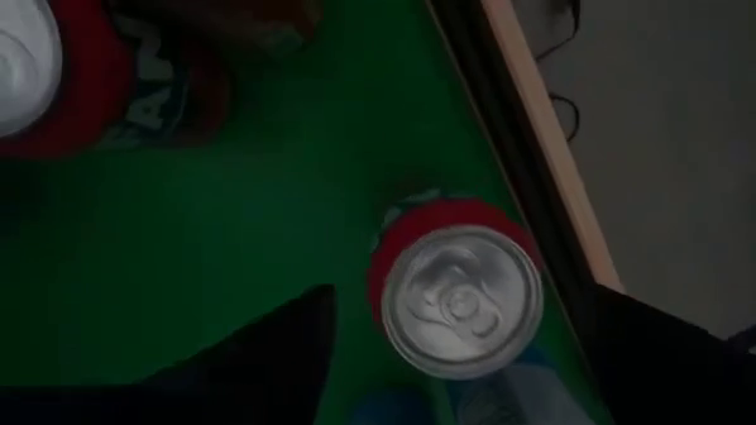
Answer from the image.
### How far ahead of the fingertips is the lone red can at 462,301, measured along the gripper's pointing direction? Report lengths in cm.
2.7 centimeters

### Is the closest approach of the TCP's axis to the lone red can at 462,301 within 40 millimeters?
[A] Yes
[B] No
A

